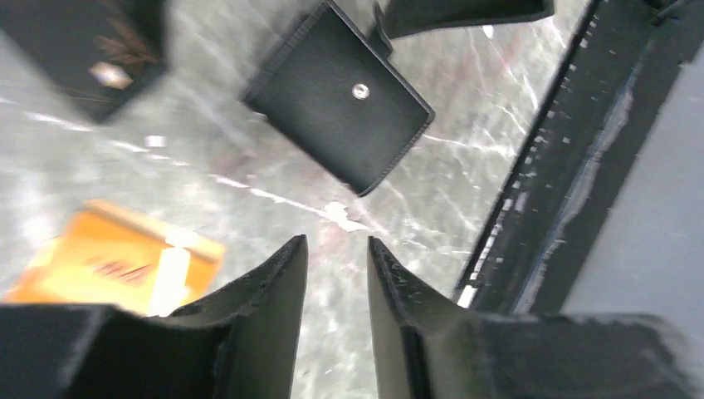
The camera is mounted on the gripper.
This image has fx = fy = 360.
In a straight line, how far is the orange-gold card at <96, 266> from the fingertips?
Answer: 6.6 inches
The card holder at <91, 41> — left of the gripper or not? (yes/no)
Answer: Yes
From the tips of the fingers, how far forward along the approach axis is the card holder at <91, 41>?
Answer: 4.1 inches
